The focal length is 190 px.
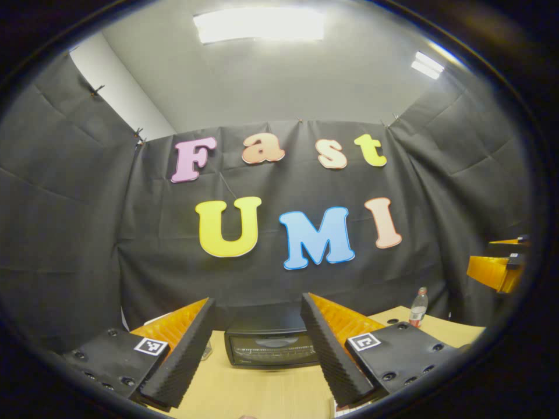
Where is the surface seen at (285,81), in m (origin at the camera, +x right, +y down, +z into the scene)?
(0.157, -1.942, 1.949)

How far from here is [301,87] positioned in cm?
203.0

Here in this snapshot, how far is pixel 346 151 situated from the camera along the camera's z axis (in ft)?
3.82

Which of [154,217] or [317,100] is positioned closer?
[154,217]

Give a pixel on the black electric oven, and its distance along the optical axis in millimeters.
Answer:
(271, 344), 406 millimeters

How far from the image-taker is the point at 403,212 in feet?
3.22

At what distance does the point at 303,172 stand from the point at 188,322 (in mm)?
1059

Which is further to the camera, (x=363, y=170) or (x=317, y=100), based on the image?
(x=317, y=100)

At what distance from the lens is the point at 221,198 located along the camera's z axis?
3.249 feet

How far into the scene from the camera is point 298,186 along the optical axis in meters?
1.04

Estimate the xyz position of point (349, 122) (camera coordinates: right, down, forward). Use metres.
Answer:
(0.601, -0.806, 1.311)

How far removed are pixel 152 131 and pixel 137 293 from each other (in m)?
2.35

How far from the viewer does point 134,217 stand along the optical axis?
86.4 cm

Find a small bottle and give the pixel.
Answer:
[418,307]

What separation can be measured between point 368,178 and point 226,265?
3.306 ft

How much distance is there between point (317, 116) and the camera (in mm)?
2545

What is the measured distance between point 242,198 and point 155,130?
2.18 metres

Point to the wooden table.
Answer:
(252, 390)

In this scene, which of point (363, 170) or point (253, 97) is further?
point (253, 97)

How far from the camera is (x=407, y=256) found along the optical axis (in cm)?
85.8
